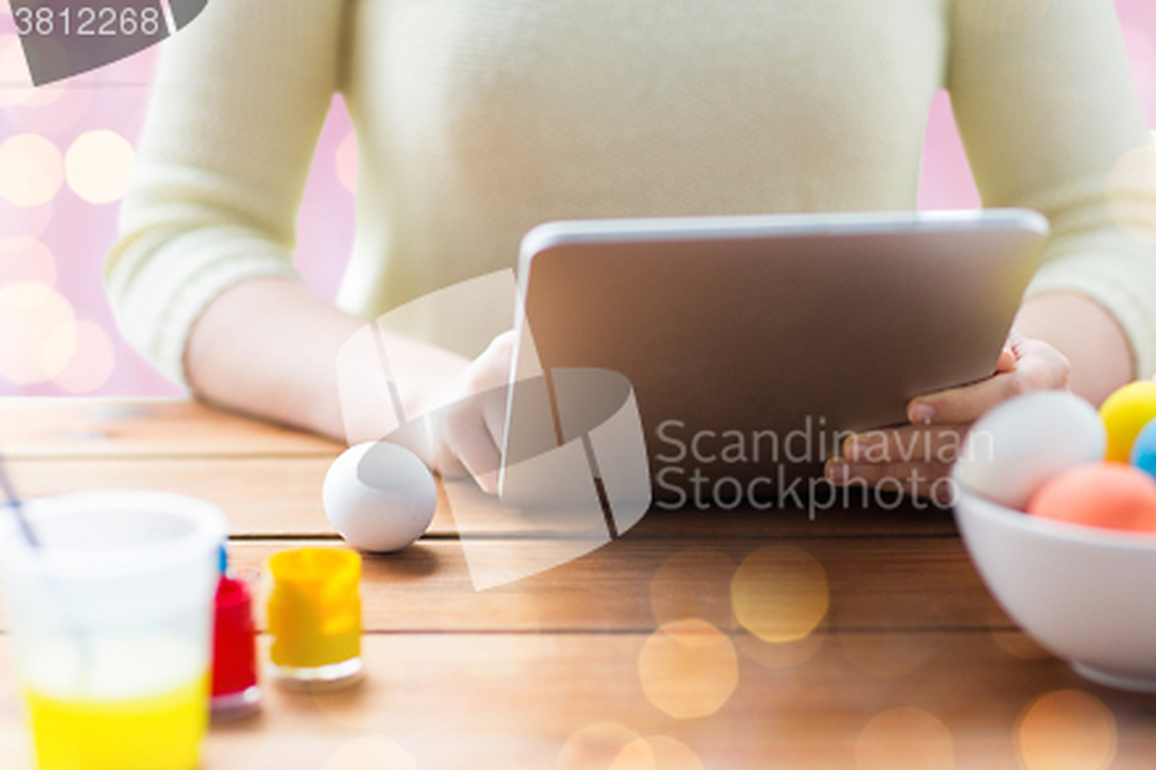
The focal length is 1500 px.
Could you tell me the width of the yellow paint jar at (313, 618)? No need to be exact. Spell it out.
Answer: three centimetres
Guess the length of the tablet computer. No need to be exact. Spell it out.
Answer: twenty-two centimetres
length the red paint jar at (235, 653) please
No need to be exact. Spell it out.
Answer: five centimetres
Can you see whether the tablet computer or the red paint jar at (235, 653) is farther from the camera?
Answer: the tablet computer
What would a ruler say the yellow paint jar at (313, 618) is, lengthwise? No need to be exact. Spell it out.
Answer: five centimetres
